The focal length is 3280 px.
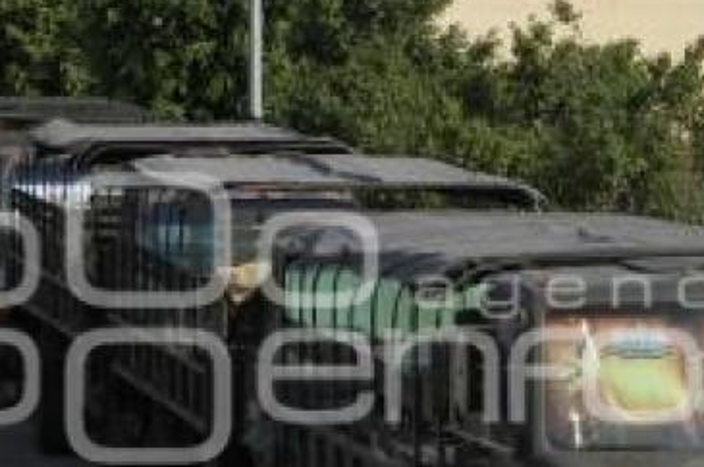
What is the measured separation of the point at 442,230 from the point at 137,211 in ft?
20.1

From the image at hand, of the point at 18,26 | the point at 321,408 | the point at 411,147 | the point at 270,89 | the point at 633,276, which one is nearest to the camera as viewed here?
the point at 633,276

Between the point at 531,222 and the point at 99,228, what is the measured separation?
7743mm

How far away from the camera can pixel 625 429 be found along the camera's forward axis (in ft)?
46.8

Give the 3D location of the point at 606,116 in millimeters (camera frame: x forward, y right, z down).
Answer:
(23715, 1840, -844)

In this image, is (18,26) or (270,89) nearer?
(270,89)

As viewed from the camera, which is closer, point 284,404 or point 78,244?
point 284,404

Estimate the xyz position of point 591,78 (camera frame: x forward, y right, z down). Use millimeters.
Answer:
(25569, 1863, -1210)

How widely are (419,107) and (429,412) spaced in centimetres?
1448

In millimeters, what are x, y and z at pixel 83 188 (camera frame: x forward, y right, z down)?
(26292, -2137, -360)

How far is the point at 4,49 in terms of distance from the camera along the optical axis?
53972 millimetres

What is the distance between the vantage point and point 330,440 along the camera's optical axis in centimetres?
1701

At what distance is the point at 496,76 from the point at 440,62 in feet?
14.8

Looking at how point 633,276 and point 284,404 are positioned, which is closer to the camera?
point 633,276

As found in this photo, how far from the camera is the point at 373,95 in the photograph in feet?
99.8

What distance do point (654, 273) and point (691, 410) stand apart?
2.46 feet

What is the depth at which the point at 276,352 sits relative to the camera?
18530mm

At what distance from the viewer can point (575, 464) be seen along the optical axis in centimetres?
1403

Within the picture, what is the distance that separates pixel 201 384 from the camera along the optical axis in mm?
20151

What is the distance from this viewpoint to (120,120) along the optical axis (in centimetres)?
3370

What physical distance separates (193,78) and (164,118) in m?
3.29

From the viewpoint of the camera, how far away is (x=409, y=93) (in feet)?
98.3

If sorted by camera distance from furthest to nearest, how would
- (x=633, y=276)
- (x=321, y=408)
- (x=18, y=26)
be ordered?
(x=18, y=26) → (x=321, y=408) → (x=633, y=276)
